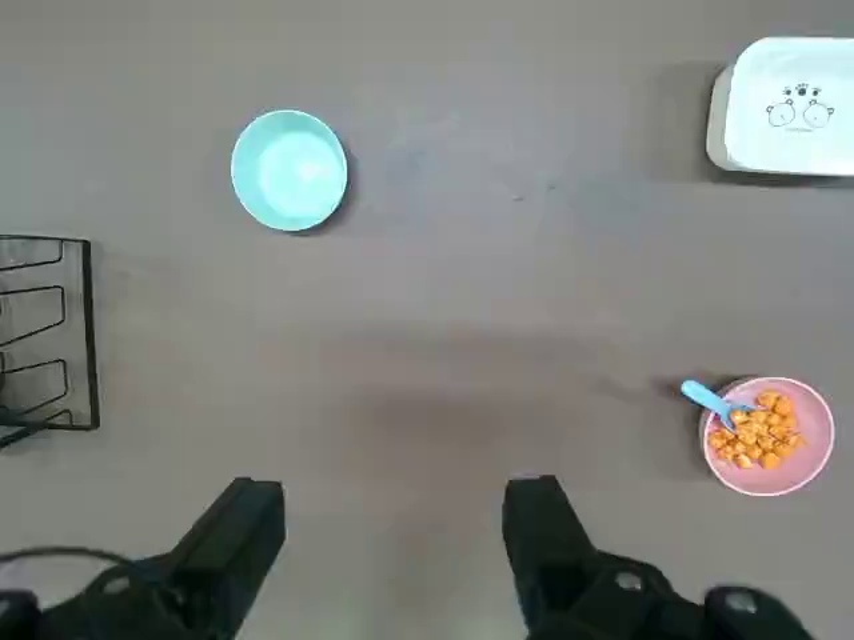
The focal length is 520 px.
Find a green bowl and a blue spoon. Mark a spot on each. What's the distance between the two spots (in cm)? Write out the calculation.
Green bowl: pixel (290, 168), depth: about 56.3 cm
Blue spoon: pixel (707, 402), depth: about 51.8 cm
Offset in the image plane: about 50.0 cm
Depth offset = 56.3 - 51.8 = 4.5 cm
Distance = sqrt(offset in the image plane^2 + depth offset^2) = sqrt(50.0^2 + 4.5^2) = 50.2 cm
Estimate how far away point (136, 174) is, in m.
0.57
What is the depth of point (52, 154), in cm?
57.0
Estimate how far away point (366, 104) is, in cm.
55.2
